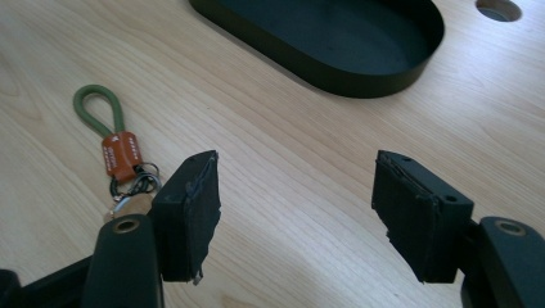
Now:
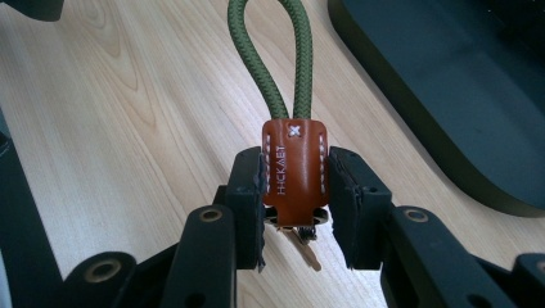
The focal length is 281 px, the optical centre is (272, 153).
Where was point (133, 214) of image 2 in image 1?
[25, 195]
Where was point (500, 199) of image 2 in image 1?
[352, 83]
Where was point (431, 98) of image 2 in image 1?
[286, 36]
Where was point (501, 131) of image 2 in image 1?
[348, 44]
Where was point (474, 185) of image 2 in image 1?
[331, 80]
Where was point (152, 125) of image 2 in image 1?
[37, 118]
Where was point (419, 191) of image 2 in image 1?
[293, 102]
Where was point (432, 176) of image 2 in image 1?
[301, 89]
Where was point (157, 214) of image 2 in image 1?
[51, 188]
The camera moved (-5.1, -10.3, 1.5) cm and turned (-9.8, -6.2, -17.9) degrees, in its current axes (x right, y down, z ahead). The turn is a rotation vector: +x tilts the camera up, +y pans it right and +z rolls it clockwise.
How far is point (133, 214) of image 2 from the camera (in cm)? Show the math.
Match in image 1: (25, 195)
Lens distortion: small
With the camera's turn undone = (25, 195) rotated by (9.8, 6.2, 17.9) degrees = (78, 78)
Disparity in y = 78 - 214 = -136 px
Pixels from centre = 78 - 153 = -75 px
Depth = (focal length * move down - pixels from centre * move ahead) / disparity = (281 * (-10.3) - (-75) * 1.5) / (-136) = (-2894.3 - (-112.5)) / (-136) = -2781.8 / (-136) = 20.5 cm
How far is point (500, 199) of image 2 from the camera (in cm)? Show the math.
Match in image 1: (352, 83)
Lens distortion: small
With the camera's turn undone = (352, 83) rotated by (9.8, 6.2, 17.9) degrees = (419, 62)
Disparity in y = 62 - 199 = -137 px
Pixels from centre = 62 - 153 = -91 px
Depth = (focal length * move down - pixels from centre * move ahead) / disparity = (281 * (-10.3) - (-91) * 1.5) / (-137) = (-2894.3 - (-136.5)) / (-137) = -2757.8 / (-137) = 20.1 cm
